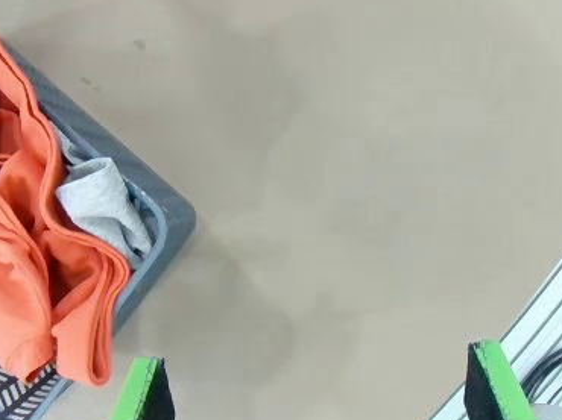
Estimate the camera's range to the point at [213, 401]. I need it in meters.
It's about 0.47 m away.
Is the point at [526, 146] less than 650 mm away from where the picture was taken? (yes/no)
Yes
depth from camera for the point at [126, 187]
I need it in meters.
It's 0.34 m away.
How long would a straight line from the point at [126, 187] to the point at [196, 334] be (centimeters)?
~18 cm
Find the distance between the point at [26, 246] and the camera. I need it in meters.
Roughly 0.34 m from the viewpoint.
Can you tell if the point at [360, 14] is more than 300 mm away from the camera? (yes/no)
Yes
